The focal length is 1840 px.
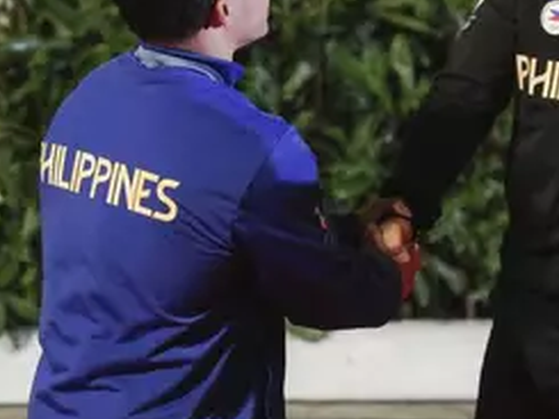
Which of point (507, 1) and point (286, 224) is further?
point (507, 1)

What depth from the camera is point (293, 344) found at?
5546mm

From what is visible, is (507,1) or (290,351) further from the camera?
(290,351)

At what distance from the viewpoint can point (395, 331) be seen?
550 centimetres

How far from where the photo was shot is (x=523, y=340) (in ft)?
10.2

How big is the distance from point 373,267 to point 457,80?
2.10 feet

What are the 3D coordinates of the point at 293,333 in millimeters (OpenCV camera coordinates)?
(42, 370, 5533)

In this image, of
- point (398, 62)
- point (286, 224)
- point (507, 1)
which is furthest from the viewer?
point (398, 62)

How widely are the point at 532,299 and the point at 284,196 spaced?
2.60ft

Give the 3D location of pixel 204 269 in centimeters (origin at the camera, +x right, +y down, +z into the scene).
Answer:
(-10, 8, 249)

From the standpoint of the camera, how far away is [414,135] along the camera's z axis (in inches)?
127

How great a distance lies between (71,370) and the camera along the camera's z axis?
102 inches

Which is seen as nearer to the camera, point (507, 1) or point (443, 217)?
point (507, 1)

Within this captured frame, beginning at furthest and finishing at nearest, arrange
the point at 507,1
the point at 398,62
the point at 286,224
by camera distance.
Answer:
the point at 398,62 > the point at 507,1 > the point at 286,224

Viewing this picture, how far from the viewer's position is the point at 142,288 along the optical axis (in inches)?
98.6

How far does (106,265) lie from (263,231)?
0.22m

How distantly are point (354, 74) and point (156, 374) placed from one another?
113 inches

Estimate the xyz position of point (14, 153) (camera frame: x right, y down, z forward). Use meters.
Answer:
(-0.76, -0.16, 5.44)

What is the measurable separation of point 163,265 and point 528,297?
86cm

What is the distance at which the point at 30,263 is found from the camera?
5451 millimetres

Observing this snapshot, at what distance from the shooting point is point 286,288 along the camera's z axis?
2.52 metres

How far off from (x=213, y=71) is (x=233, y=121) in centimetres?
11

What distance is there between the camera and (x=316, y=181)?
2.52m
